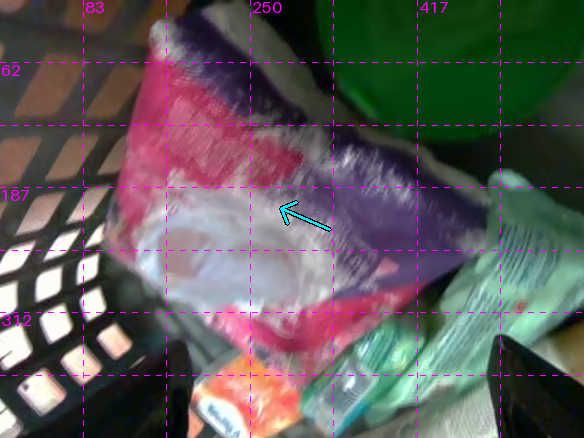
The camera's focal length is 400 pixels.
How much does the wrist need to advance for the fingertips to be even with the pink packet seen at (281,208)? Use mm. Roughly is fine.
48
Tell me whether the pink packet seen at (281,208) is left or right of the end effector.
left
